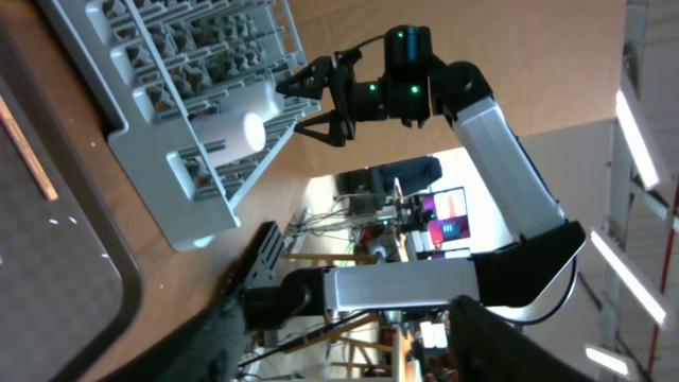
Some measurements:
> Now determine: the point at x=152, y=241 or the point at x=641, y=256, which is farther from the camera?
point at x=641, y=256
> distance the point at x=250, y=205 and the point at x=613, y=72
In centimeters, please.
85.4
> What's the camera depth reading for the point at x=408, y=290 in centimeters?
44.3
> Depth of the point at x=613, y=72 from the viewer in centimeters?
77.8
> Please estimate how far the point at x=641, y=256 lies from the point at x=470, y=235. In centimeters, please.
182.3
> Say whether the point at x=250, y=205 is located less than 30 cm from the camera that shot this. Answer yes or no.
no
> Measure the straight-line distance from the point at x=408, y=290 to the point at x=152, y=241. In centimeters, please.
32.0
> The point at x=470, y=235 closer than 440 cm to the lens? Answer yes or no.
yes
